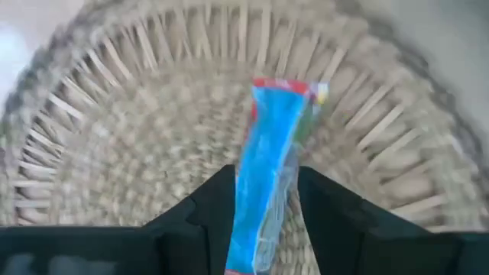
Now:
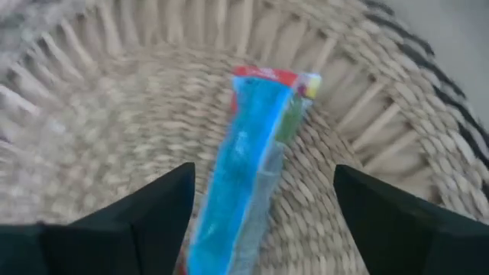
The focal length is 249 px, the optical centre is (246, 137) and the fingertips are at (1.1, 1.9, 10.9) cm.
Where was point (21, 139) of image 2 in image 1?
[71, 142]
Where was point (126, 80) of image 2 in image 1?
[160, 90]
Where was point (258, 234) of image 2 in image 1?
[279, 221]
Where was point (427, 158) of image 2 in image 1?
[425, 154]
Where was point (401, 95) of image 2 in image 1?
[402, 100]
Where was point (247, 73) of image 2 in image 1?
[266, 83]
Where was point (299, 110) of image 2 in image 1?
[311, 115]
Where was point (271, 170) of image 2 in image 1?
[288, 167]
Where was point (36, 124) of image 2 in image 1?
[83, 129]
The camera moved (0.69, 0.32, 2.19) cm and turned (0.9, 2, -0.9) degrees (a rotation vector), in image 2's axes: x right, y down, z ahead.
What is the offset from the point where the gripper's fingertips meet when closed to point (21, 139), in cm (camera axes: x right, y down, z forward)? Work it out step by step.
Same point in image 1: (71, 142)
Lens distortion: small
Corrected for the turn = (71, 142) rotated by (-0.9, -2, 0.9) degrees = (58, 143)
Parallax in x = 58 − 21 = 37 px
Pixels from centre = 58 − 246 = -188 px
Depth = (focal length × move right − pixels from centre × move ahead) ÷ parallax = (249 × 0.69 − (-188) × 2.19) ÷ 37 = (171.81 − (-411.72)) ÷ 37 = 583.53 ÷ 37 = 15.8 cm
Right of the camera ≈ -14.6 cm
Down from the camera ≈ 0.1 cm
From the fingertips = (right, down, depth) − fingertips = (-14.6, 0.1, 15.8) − (1.1, 1.9, 10.9) = (-15.7, -1.8, 4.9) cm
Between the fingers? no
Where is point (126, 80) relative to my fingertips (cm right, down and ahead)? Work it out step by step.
Same point in image 1: (160, 90)
Lens distortion: small
Corrected for the turn = (160, 90) rotated by (-0.9, -2, 0.9) degrees = (151, 92)
Parallax in x = 151 − 126 = 25 px
Pixels from centre = 151 − 246 = -95 px
Depth = (focal length × move right − pixels from centre × move ahead) ÷ parallax = (249 × 0.69 − (-95) × 2.19) ÷ 25 = (171.81 − (-208.05)) ÷ 25 = 379.86 ÷ 25 = 15.2 cm
Right of the camera = (x − centre x) × depth ÷ focal length = (126 − 246) × 15.2 ÷ 249 = -7.3 cm
Down from the camera = (y − centre y) × depth ÷ focal length = (80 − 137) × 15.2 ÷ 249 = -3.5 cm
From the fingertips = (right, down, depth) − fingertips = (-7.3, -3.5, 15.2) − (1.1, 1.9, 10.9) = (-8.4, -5.4, 4.3) cm
Between the fingers? no
